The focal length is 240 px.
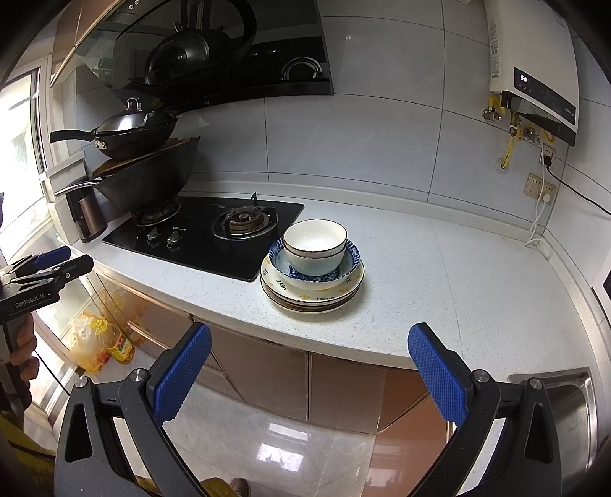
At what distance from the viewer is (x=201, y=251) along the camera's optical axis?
0.574 m

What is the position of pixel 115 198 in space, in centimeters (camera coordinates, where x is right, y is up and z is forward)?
(-60.3, 18.5, 53.9)

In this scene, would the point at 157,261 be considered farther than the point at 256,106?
No

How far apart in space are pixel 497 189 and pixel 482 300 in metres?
0.463

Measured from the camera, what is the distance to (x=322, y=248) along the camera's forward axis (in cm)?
39.1

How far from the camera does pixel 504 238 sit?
25.36 inches

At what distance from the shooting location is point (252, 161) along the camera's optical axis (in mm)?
817

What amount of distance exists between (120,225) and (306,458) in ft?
4.097

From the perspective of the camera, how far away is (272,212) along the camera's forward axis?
0.719 meters

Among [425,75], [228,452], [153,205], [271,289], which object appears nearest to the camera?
[271,289]

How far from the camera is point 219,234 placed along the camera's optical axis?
0.628 meters

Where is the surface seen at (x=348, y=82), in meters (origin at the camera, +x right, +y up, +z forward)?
(0.127, 0.532, 0.566)

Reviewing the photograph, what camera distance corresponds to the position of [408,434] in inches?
19.42

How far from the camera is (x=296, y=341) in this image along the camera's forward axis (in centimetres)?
39.3

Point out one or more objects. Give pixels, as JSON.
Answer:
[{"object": "steel sink", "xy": [565, 405]}]

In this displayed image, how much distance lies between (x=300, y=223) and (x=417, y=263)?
12.09 inches

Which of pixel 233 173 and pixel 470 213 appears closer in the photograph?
pixel 470 213

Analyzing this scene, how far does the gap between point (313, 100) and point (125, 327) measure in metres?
1.293
